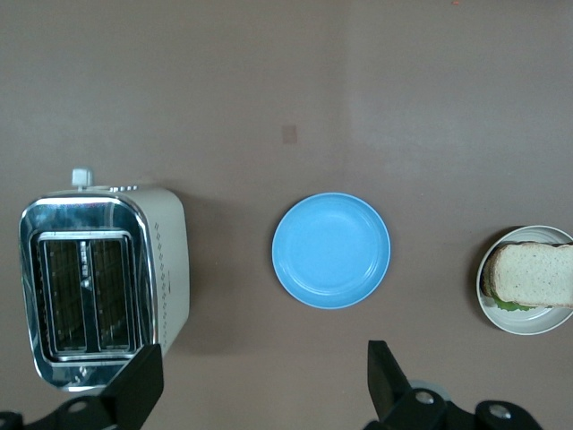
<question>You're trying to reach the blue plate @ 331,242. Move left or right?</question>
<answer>right</answer>
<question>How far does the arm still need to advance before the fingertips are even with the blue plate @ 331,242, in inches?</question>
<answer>16.9 inches</answer>
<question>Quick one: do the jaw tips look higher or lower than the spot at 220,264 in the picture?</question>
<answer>lower</answer>
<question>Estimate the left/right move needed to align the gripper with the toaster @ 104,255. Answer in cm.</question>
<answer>left 21.6 centimetres</answer>
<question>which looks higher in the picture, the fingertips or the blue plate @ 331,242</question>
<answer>the blue plate @ 331,242</answer>
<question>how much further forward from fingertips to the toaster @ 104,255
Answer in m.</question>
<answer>0.256 metres</answer>
